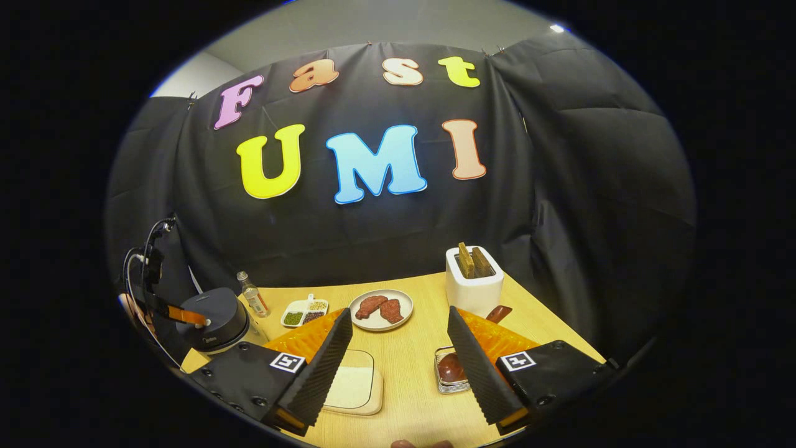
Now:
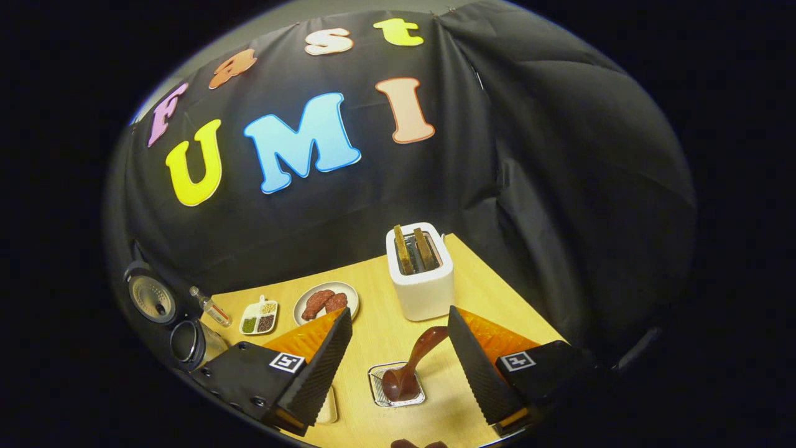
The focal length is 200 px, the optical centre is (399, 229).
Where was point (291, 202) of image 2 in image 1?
[360, 215]
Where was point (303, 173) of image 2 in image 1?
[376, 192]
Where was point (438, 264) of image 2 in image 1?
[492, 272]
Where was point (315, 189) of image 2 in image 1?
[383, 207]
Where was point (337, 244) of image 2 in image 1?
[393, 258]
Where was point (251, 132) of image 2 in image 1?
[333, 145]
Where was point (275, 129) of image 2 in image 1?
[356, 147]
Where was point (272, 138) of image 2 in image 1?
[352, 155]
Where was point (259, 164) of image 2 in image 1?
[336, 176]
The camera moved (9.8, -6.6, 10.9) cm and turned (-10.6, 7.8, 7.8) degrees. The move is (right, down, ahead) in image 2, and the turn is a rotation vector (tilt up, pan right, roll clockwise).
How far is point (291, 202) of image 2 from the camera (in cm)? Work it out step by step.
Same point in image 1: (360, 215)
Lens distortion: too large to triangulate
Estimated depth ≈ 60.8 cm
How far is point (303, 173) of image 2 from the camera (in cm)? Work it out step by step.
Same point in image 1: (376, 192)
Lens distortion: too large to triangulate
Estimated depth ≈ 58.4 cm
